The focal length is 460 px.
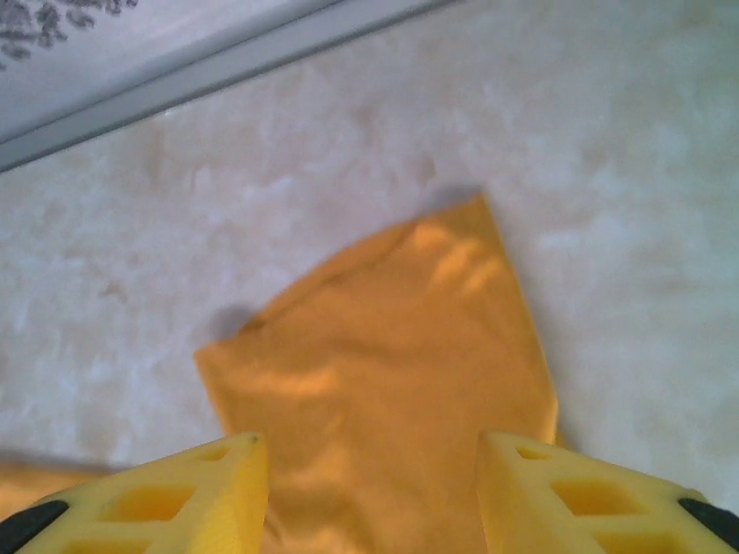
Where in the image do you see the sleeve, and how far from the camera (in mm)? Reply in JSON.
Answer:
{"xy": [394, 336], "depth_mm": 230}

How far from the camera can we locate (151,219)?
29.9cm

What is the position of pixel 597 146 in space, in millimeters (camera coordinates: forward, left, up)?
(205, -103, 62)

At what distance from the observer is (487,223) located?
0.21 metres

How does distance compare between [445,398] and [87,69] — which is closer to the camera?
[445,398]

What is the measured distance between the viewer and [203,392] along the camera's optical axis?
0.903 feet

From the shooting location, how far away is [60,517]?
61 mm

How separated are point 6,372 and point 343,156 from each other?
0.31 meters

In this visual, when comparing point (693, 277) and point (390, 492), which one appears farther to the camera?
point (390, 492)

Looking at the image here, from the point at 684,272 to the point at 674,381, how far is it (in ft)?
0.15

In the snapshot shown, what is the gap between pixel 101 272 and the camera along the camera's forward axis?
0.31 m

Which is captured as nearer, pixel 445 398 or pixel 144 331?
pixel 445 398

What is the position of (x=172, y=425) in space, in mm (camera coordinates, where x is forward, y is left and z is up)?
(283, 124, -90)

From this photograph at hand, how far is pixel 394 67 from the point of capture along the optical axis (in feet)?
0.80

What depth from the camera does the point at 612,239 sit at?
0.658 feet

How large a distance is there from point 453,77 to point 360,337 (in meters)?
0.14

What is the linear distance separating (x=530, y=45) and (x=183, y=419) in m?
0.28

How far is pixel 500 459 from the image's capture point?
0.259 feet
